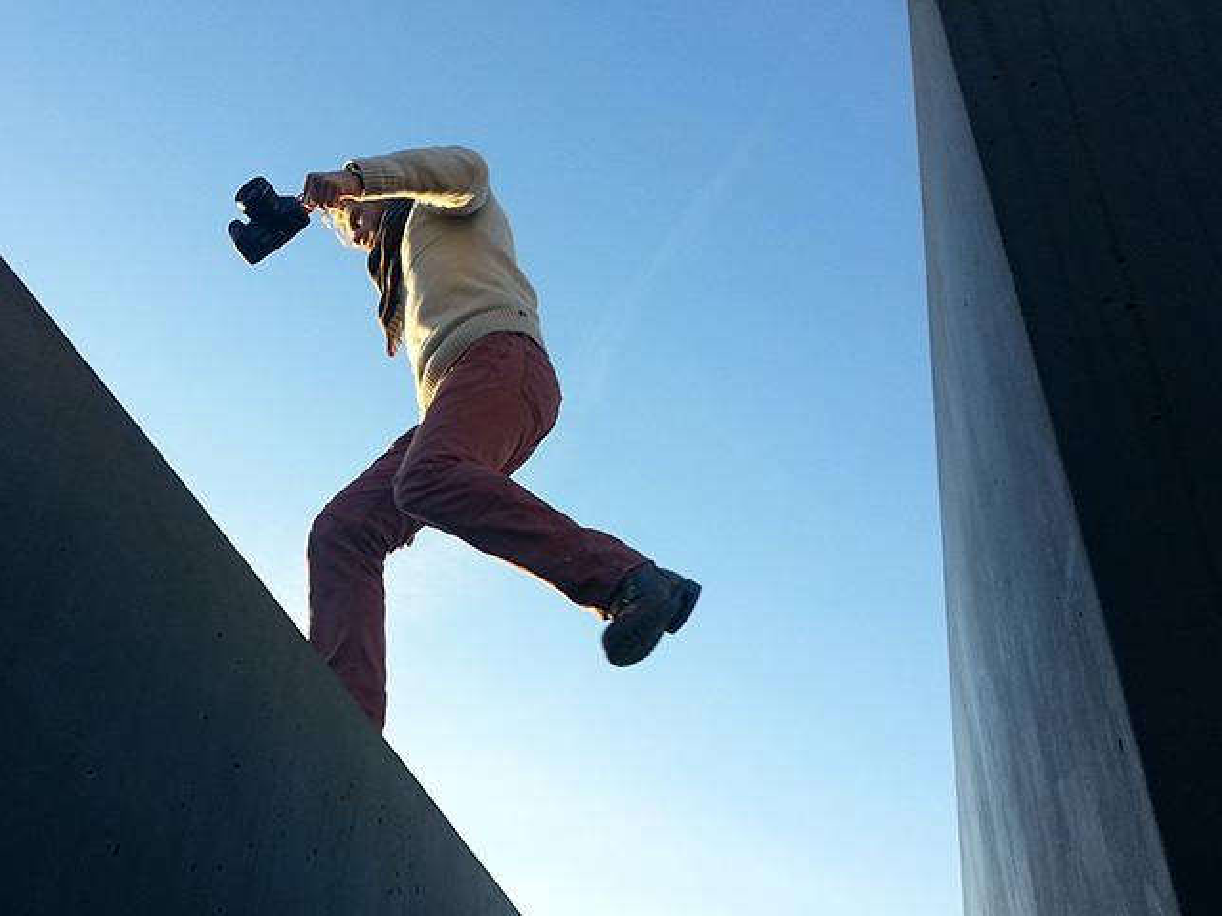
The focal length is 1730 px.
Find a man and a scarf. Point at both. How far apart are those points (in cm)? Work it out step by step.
Man: at (458, 423), depth ~ 397.8 cm
Scarf: at (391, 270), depth ~ 460.8 cm
Difference across the image ~ 46.3 cm
Depth difference = 460.8 - 397.8 = 63.0 cm
Distance = sqrt(difference across the image**2 + depth difference**2) = sqrt(46.3**2 + 63.0**2) = 78.2 cm
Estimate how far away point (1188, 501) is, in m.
2.27
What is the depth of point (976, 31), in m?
2.66
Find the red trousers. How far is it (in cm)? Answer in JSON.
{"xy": [458, 505], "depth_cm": 379.4}
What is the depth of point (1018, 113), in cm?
257.8
